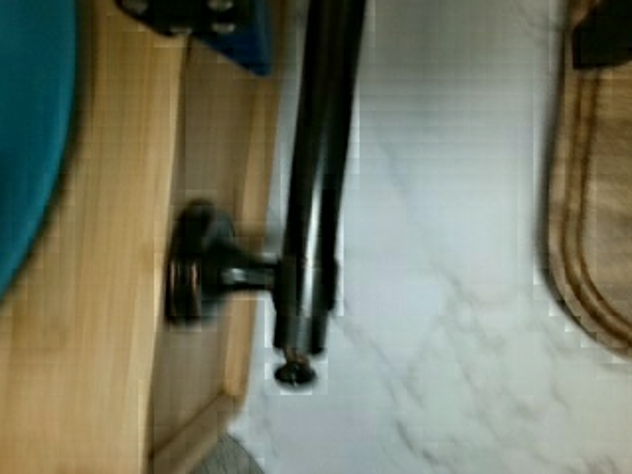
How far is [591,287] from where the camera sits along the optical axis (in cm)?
28.0

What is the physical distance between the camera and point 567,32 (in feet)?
0.934

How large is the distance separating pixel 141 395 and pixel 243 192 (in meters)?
0.124

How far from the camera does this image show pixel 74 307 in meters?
0.203

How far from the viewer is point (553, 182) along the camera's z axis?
0.279m

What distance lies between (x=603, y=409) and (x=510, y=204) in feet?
0.348

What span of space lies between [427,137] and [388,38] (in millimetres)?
54

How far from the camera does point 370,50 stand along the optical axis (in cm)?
30.9

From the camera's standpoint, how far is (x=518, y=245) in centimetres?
29.9

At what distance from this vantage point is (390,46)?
30.7 centimetres

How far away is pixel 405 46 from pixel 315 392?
0.183 meters

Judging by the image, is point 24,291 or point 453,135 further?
point 453,135

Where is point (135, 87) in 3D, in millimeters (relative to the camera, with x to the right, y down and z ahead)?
(-58, -48, 194)

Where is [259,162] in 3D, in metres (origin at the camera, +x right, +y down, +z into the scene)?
(-0.029, -0.038, 0.308)

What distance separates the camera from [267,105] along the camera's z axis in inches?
12.07

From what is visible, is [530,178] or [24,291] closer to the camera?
[24,291]

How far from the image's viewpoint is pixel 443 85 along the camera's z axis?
0.303 metres

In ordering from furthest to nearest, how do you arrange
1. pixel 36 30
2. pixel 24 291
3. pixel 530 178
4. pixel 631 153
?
1. pixel 530 178
2. pixel 631 153
3. pixel 24 291
4. pixel 36 30

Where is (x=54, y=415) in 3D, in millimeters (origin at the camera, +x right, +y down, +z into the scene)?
(-90, 61, 207)

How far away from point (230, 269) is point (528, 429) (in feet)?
0.568

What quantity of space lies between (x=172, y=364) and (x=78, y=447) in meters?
0.045

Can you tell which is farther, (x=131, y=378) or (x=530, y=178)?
(x=530, y=178)

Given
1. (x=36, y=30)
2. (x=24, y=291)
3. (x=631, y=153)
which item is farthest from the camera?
(x=631, y=153)
